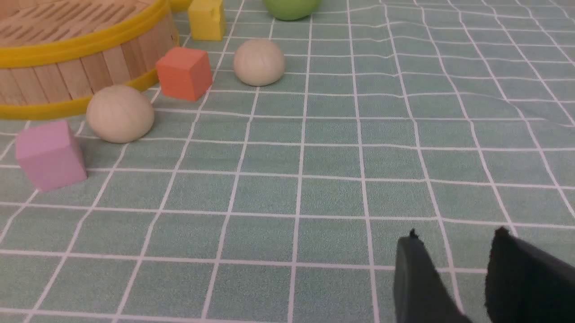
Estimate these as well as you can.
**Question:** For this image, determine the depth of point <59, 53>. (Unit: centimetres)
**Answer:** Its depth is about 37.4 centimetres.

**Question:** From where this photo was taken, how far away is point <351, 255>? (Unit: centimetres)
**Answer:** Maybe 27.2 centimetres.

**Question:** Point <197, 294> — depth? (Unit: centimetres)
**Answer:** Estimated at 26.0 centimetres.

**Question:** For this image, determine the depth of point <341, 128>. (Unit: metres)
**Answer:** About 0.357 metres from the camera.

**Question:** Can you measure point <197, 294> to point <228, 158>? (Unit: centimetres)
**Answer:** It's about 12.3 centimetres.

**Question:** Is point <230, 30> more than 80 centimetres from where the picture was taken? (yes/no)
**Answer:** No.

